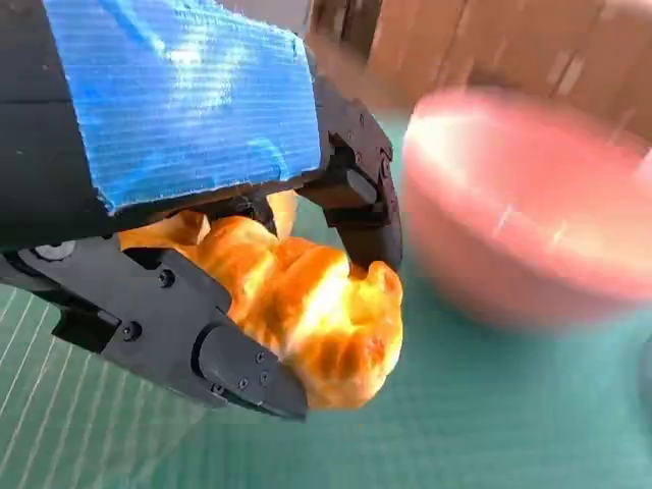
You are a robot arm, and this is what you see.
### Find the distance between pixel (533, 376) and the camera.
approx. 25.5 cm

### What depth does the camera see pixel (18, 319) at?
approx. 21.3 cm

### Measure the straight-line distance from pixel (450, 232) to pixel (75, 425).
approx. 21.0 cm

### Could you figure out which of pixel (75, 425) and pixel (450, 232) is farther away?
pixel (450, 232)

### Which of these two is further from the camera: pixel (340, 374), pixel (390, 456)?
pixel (390, 456)

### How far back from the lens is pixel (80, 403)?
approx. 18.8 cm

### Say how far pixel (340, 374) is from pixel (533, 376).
approx. 19.5 cm

